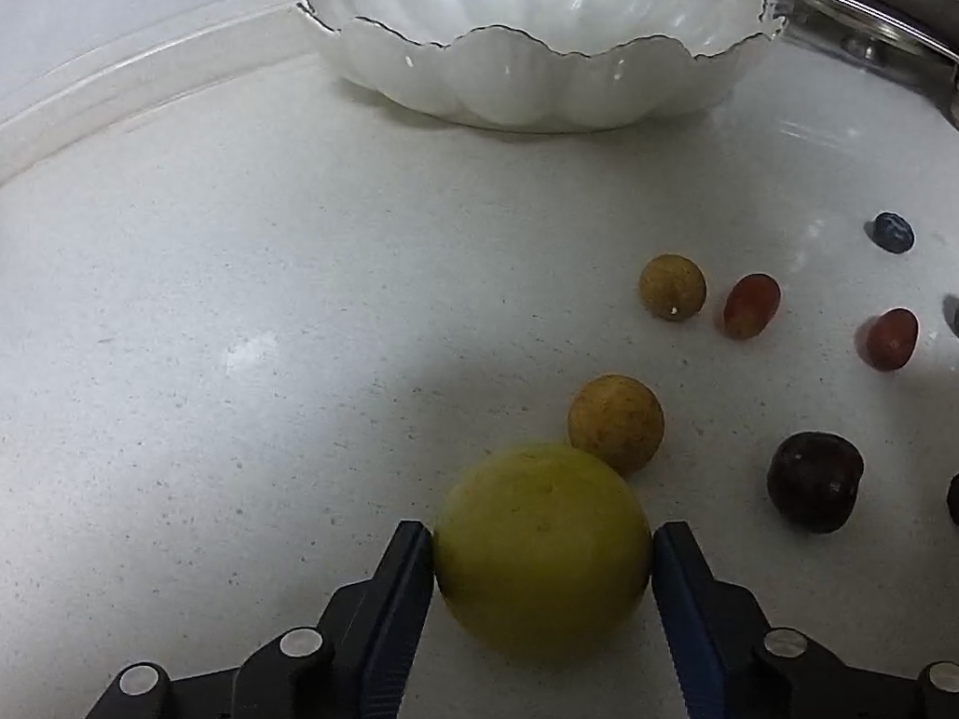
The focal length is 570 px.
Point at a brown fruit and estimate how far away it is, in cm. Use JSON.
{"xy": [618, 422], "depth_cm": 14.7}
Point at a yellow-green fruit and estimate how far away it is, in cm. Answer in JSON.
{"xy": [540, 535], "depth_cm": 10.2}
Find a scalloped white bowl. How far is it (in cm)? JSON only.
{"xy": [607, 56], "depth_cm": 20.1}
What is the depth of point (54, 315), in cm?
18.7
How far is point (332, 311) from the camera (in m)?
0.193
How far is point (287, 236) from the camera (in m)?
0.219
